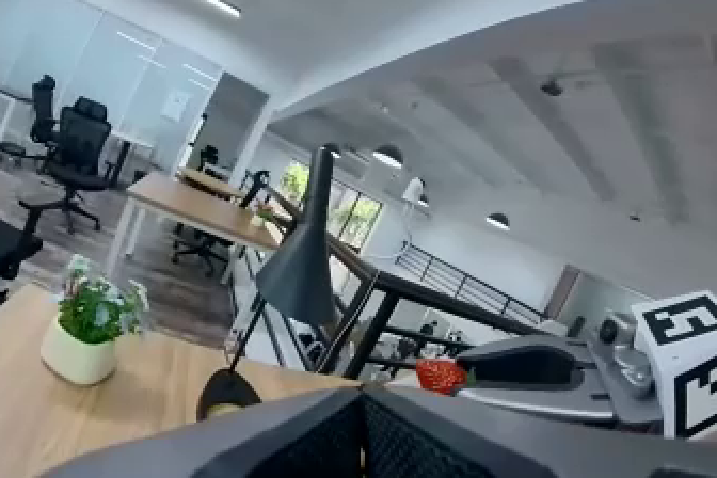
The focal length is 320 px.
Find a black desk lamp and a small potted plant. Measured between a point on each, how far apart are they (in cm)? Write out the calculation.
Black desk lamp: at (293, 280), depth ≈ 46.8 cm
Small potted plant: at (99, 314), depth ≈ 41.6 cm
Gap across the image ≈ 31.2 cm
Depth gap = 46.8 - 41.6 = 5.2 cm
Distance = √(gap across the image² + depth gap²) = √(31.2² + 5.2²) = 31.6 cm
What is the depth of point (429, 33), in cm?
169.1
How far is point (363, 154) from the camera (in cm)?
664.6
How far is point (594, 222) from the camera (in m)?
4.857
